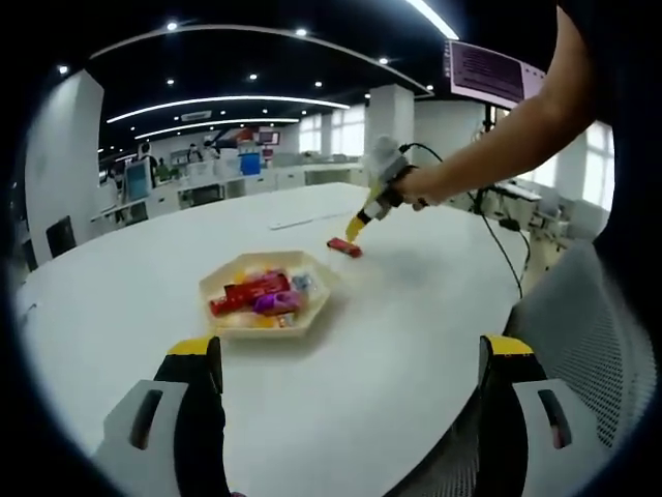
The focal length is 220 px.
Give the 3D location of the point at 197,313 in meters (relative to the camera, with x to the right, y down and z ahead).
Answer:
(-0.225, 0.101, 0.265)

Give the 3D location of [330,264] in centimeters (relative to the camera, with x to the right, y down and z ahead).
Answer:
(-2.9, 3.4, 42.2)

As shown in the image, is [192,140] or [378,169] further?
[192,140]

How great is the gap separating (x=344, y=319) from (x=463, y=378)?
0.173 m

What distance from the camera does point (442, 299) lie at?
0.321m

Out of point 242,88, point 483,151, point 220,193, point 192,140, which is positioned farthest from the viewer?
point 192,140

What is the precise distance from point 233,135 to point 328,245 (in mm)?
7150

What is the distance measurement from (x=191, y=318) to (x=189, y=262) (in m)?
0.207

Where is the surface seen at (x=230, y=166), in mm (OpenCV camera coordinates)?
(-1360, -951, 2202)

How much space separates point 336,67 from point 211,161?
3.246 m

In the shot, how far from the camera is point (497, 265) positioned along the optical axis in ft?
1.386

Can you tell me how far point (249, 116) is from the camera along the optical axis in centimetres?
549.3

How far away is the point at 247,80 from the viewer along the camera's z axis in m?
3.411

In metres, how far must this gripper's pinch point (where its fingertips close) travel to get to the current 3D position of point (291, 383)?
0.121

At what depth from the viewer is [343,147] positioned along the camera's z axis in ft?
18.864

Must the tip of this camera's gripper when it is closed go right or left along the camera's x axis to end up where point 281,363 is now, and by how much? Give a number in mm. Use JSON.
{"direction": "left", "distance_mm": 68}

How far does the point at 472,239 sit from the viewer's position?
22.21 inches

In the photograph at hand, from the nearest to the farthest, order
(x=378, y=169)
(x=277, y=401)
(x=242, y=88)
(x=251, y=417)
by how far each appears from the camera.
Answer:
(x=251, y=417), (x=277, y=401), (x=378, y=169), (x=242, y=88)

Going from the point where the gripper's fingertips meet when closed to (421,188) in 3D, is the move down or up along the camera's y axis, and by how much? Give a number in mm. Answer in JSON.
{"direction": "up", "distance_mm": 146}

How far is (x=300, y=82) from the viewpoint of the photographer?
4006 mm

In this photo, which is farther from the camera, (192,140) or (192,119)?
(192,140)

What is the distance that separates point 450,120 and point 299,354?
5.379 m

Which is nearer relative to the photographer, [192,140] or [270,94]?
[270,94]

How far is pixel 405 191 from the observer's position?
352 millimetres

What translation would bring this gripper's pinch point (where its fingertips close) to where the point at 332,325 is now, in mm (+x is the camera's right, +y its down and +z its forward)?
(-14, 52, 148)

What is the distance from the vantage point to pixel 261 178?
2355 mm

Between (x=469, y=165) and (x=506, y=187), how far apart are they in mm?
753
